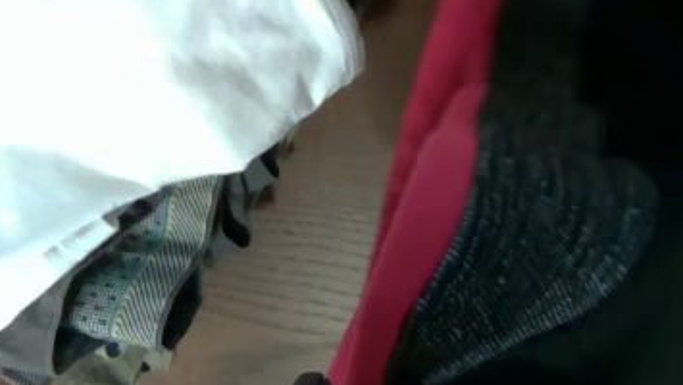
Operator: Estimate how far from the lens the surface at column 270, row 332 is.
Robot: approx. 33.5 centimetres
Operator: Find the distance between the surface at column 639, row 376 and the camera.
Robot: approx. 27.2 centimetres
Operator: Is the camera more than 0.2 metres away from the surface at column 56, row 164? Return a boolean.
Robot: true
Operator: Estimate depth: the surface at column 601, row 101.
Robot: approx. 26.6 centimetres
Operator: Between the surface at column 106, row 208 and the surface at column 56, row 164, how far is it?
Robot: approx. 2.5 centimetres
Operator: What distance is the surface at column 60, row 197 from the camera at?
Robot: approx. 24.1 centimetres
